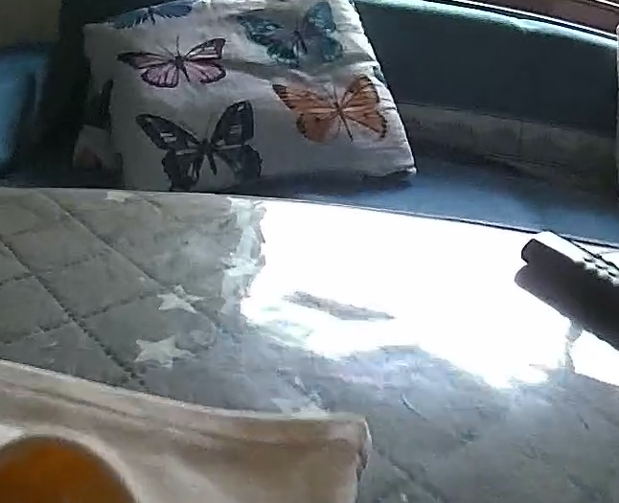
Depth-wise, how much farther is the spot at (x=251, y=73) than the spot at (x=137, y=429) in mm?
Behind the spot at (x=137, y=429), at a greater camera distance, sits the spot at (x=251, y=73), by 1165 mm.
Estimate the distance between the camera and the spot at (x=80, y=215). (in mm)
The depth of the spot at (x=80, y=215) is 431 mm.
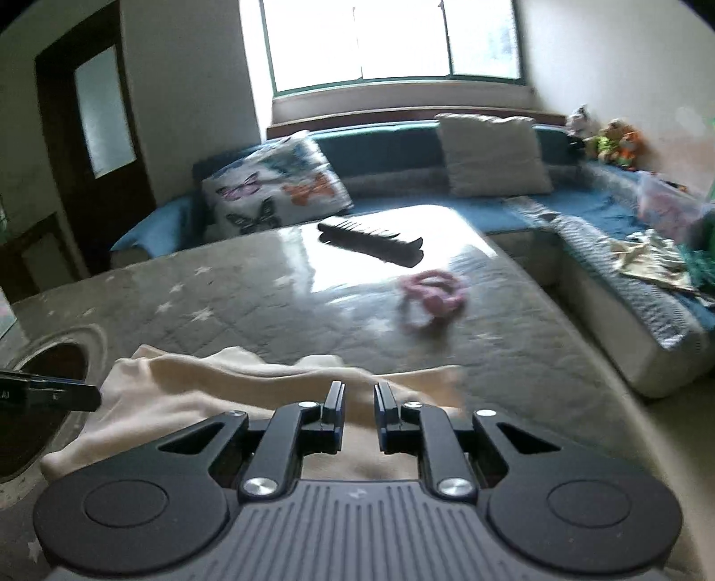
Depth-wise, how much farther is the spot at (x=140, y=150) than the spot at (x=245, y=339) in mm?
Behind the spot at (x=245, y=339), at a greater camera distance, sits the spot at (x=140, y=150), by 1276 mm.
Estimate the distance between the camera and the spot at (x=365, y=191). (in mm)
The depth of the spot at (x=365, y=191) is 1697 mm.
